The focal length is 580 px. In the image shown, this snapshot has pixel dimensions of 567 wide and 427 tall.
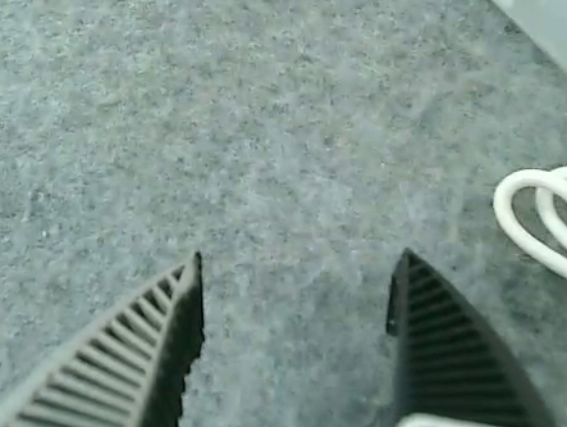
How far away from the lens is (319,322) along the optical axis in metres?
0.18

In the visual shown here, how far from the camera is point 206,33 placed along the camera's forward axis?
0.826 feet

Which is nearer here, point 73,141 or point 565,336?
point 565,336

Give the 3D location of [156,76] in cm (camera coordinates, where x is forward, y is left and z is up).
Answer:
(24.3, 5.4, 5.9)

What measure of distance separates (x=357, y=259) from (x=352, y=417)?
0.05m

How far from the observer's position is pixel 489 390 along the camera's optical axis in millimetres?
93

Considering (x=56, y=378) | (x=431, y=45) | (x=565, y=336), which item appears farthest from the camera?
(x=431, y=45)

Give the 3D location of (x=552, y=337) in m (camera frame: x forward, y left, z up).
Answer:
(0.176, -0.079, -0.036)

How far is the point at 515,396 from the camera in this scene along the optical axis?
91 mm

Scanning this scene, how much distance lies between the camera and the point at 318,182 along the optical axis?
206 millimetres

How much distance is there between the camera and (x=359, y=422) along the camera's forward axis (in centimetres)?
16.8

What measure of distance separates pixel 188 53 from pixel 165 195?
0.07 m

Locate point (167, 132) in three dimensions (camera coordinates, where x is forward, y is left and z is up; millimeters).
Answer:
(231, 47, 33)

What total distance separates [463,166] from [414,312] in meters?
0.10

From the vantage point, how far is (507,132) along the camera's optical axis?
0.673 feet

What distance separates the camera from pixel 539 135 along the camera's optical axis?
204 millimetres

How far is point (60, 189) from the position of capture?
221mm

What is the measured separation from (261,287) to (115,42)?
5.42 inches

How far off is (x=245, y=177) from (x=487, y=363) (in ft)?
0.43

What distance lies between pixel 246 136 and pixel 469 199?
0.09 meters

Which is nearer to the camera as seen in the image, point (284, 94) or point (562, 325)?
point (562, 325)

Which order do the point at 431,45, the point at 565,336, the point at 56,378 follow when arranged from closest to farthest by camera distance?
the point at 56,378 → the point at 565,336 → the point at 431,45

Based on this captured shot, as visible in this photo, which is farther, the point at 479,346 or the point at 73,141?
the point at 73,141
